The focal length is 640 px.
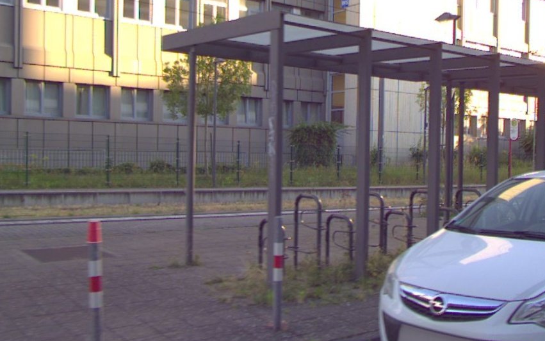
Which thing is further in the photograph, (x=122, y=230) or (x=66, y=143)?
(x=66, y=143)

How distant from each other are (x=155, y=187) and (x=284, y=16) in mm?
14948

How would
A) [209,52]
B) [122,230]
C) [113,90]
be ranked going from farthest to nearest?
1. [113,90]
2. [122,230]
3. [209,52]

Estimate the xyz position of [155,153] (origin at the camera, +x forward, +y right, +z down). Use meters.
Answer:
(28.61, -5.20, -0.75)

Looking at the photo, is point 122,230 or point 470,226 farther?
point 122,230

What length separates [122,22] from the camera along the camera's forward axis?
30.6 m

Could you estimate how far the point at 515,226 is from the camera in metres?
4.47

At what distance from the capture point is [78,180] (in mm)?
21740

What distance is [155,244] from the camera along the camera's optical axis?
28.2 feet

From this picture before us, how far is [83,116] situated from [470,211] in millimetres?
26675

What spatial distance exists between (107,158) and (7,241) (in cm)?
1814

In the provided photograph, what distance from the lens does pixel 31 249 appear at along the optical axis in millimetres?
8010

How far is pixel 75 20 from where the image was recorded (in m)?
29.3

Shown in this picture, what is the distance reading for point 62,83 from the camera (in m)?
29.1

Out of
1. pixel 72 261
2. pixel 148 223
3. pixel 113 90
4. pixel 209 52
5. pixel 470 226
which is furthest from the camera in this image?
pixel 113 90

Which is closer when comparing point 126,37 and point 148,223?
point 148,223

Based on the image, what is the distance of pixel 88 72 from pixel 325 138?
11.8m

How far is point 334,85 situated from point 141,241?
3093 cm

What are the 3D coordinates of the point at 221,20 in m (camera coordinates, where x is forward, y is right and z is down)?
(6.99, -0.55, -1.59)

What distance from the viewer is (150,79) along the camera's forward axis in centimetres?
3137

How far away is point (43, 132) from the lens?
28.5 metres

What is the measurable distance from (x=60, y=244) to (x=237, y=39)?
3.42 metres

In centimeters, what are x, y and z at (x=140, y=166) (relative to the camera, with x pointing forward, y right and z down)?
(2680, -549, -14)
